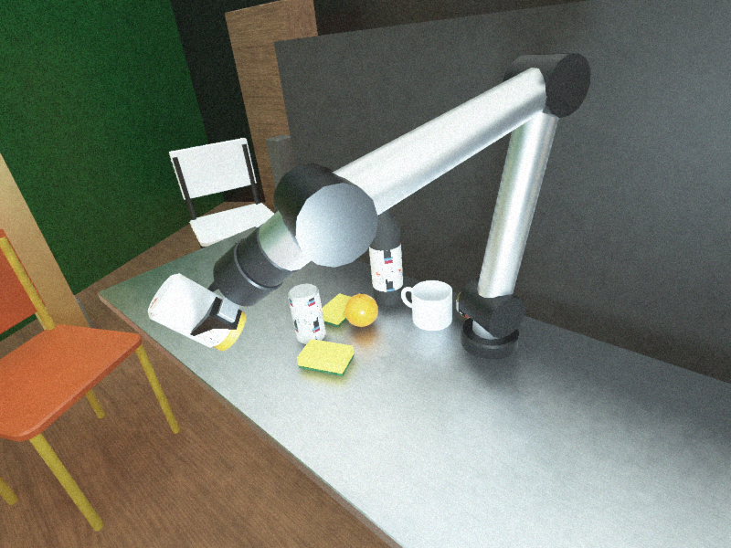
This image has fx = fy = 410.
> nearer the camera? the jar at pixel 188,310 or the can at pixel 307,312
Closer: the jar
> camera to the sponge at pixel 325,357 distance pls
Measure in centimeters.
Estimated at 82.8 cm.
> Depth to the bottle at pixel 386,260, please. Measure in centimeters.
95.9 cm.
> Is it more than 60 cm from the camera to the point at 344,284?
Yes.
